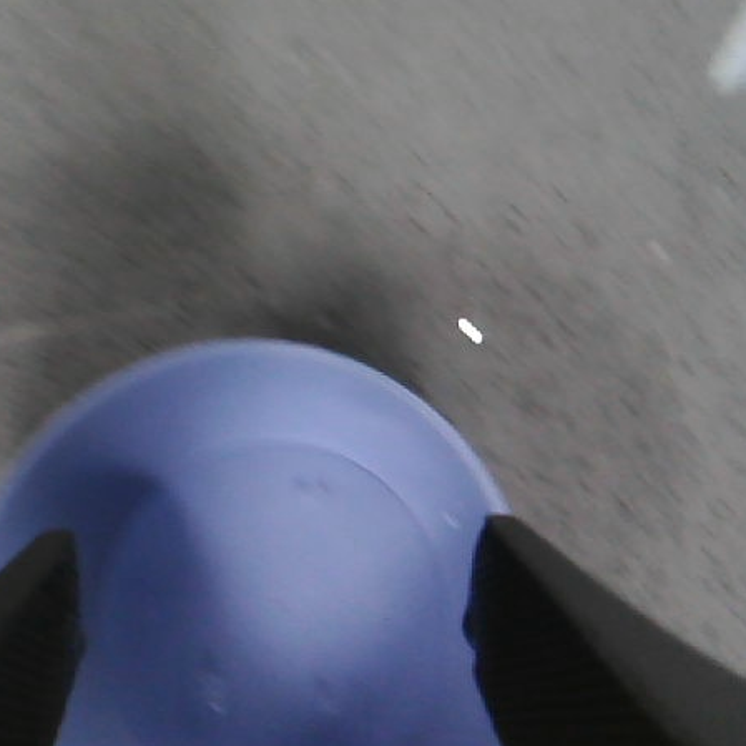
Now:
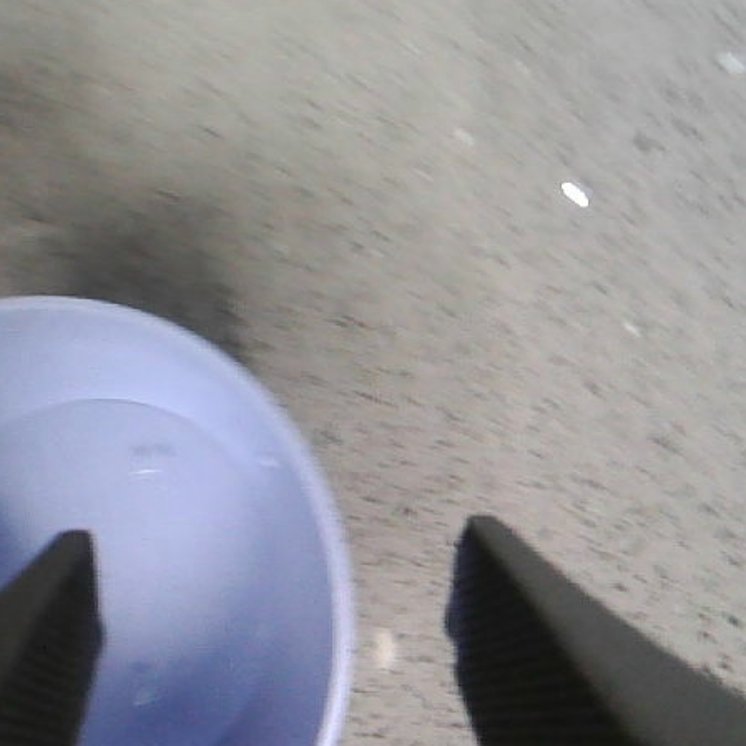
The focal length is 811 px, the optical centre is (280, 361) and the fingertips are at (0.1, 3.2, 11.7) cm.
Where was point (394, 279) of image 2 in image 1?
[579, 373]
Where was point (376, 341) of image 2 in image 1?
[555, 428]
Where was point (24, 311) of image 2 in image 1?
[238, 354]
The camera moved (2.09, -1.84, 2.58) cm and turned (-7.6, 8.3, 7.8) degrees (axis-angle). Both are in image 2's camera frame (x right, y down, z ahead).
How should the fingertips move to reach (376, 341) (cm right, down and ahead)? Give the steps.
Same point in image 1: (555, 428)
Lens distortion: small
With the camera's turn undone = (555, 428) rotated by (7.6, -8.3, -7.8) degrees = (429, 291)
Disparity in x = 429 - 376 = 53 px
Pixels from centre = 429 - 280 = 149 px
Depth = (focal length * move right - pixels from centre * move ahead) / disparity = (811 * 2.09 - 149 * 2.58) / 53 = (1694.99 - 384.42) / 53 = 1310.57 / 53 = 24.7 cm
Right of the camera = (x - centre x) * depth / focal length = (376 - 280) * 24.7 / 811 = 2.9 cm
Down from the camera = (y - centre y) * depth / focal length = (341 - 361) * 24.7 / 811 = -0.6 cm
Offset = (right, down, depth) - fingertips = (2.9, -0.6, 24.7) - (0.1, 3.2, 11.7) = (2.8, -3.8, 13.0) cm
If I closed now, would that point be between the fingertips? no
